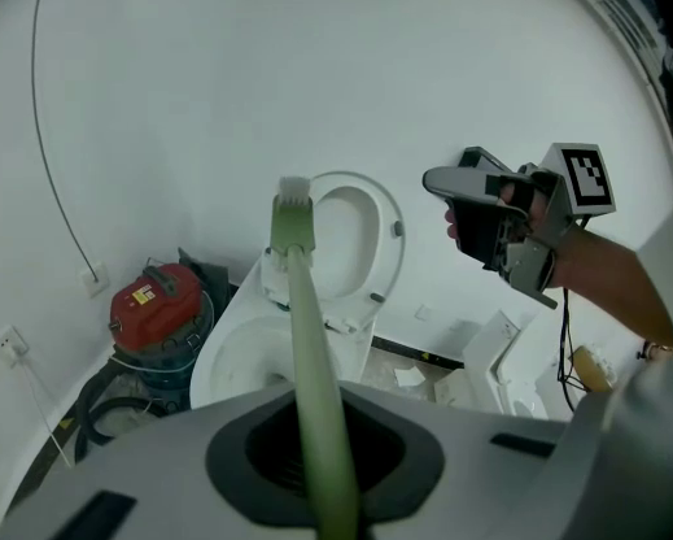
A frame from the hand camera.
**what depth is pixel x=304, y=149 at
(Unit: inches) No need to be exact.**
28 inches.

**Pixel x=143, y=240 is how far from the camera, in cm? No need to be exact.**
50 centimetres.

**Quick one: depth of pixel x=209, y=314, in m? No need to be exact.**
0.53 metres.

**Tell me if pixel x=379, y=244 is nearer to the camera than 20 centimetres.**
No.

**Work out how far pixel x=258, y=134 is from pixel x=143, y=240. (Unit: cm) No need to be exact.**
60 centimetres.

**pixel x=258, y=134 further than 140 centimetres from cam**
No.

